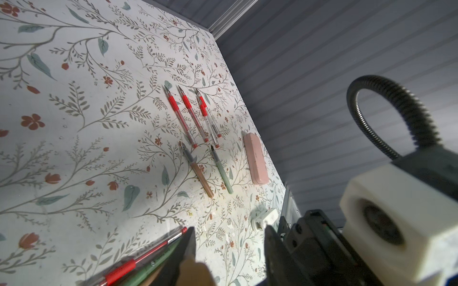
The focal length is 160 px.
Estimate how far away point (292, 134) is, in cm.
70.7
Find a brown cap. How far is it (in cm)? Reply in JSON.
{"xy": [196, 272], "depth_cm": 6.4}
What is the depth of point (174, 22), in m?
0.46
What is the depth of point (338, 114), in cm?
61.6
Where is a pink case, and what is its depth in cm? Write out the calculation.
Position in the image: (255, 158)
Edges: (249, 132), (261, 184)
Span in pixels = √((261 - 249)² + (184 - 132)²) = 53 px
Real span ≈ 16.7 cm
Distance from the camera = focal length · real span / span in pixels = 160 · 16.7 / 53 = 50.4 cm
